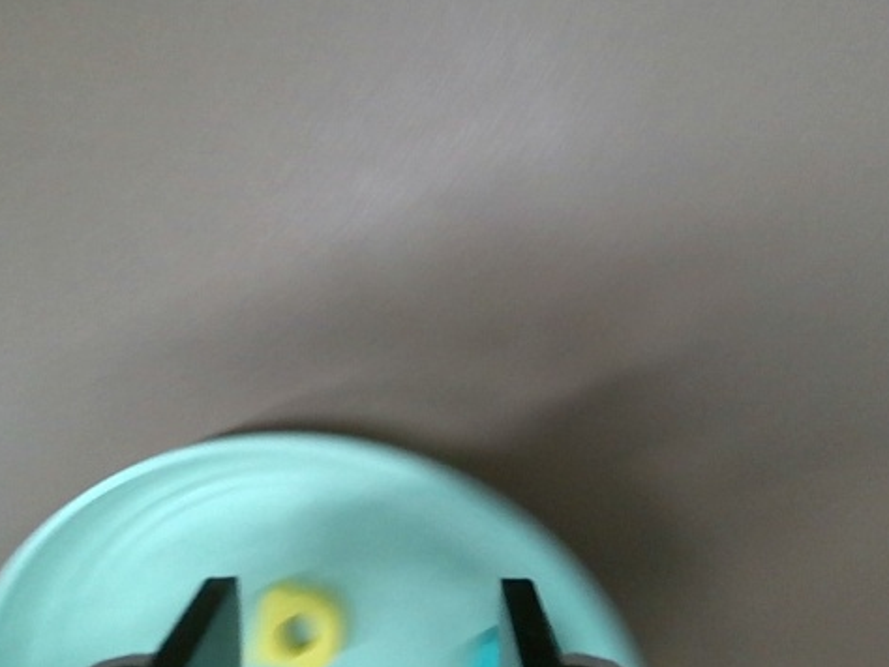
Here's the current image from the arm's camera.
gripper translation to the round mint-green plate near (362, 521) - 0.00 metres left, 0.00 metres up and 0.05 metres forward
